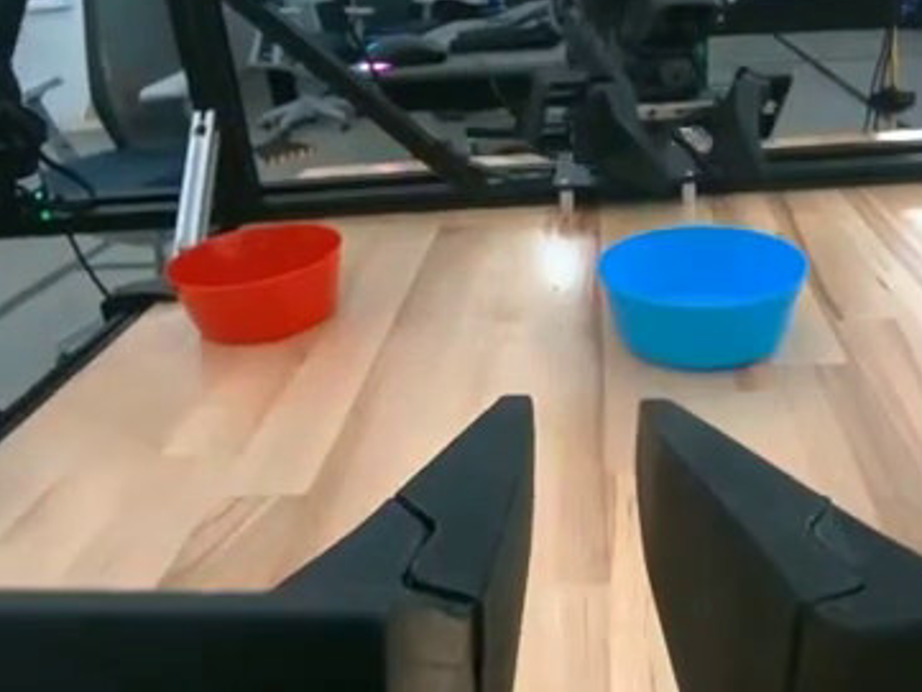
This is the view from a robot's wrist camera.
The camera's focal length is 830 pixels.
Where should a highlight box go to cover the blue bowl seen at column 701, row 282, right or left?
Right
To slip past the red bowl seen at column 287, row 292 without contact, should the gripper travel along the right or left part of the frame?
Right
